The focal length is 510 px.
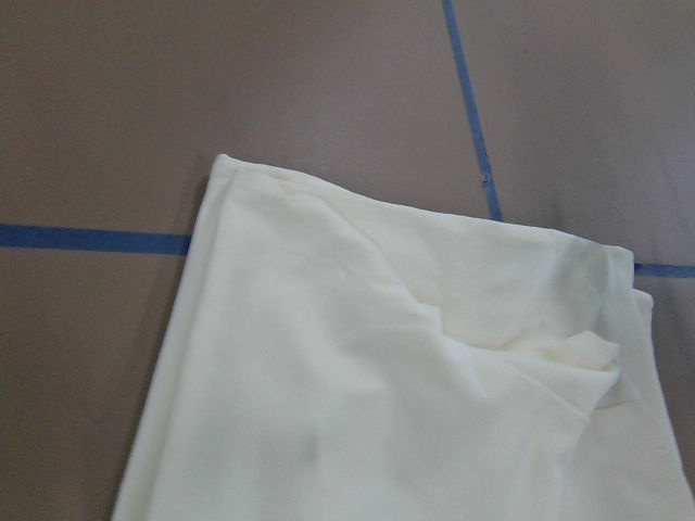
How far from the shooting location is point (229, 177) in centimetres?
24.9

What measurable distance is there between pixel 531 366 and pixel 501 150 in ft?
0.50

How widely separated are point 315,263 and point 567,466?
179 mm

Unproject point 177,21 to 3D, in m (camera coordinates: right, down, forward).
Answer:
(-0.094, -0.134, 0.278)

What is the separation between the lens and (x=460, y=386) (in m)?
0.26

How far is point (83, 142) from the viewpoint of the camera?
0.23 metres

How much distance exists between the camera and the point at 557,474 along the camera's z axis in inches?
10.66

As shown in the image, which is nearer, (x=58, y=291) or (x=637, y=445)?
(x=58, y=291)

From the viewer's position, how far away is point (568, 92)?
41.7 centimetres

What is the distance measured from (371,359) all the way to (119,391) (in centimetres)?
11.2

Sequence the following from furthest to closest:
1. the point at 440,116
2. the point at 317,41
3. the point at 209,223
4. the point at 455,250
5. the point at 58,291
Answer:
1. the point at 440,116
2. the point at 317,41
3. the point at 455,250
4. the point at 209,223
5. the point at 58,291

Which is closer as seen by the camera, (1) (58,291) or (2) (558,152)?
(1) (58,291)

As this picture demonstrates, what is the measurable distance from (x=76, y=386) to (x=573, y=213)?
32.7cm

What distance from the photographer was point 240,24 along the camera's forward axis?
0.29m

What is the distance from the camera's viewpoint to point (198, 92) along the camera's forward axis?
0.878ft

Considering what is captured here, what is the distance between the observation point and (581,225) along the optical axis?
36.1 cm

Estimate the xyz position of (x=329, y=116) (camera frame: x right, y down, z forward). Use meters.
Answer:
(-0.011, -0.087, 0.299)

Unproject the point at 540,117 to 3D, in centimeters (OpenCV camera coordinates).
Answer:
(14.8, -11.2, 38.8)

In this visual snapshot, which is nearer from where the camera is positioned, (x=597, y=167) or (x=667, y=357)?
(x=667, y=357)

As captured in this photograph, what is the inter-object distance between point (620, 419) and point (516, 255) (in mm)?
119

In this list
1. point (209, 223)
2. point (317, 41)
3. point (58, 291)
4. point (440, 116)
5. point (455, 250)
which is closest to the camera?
point (58, 291)

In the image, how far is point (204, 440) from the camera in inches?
8.09

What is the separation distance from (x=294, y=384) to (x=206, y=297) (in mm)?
55
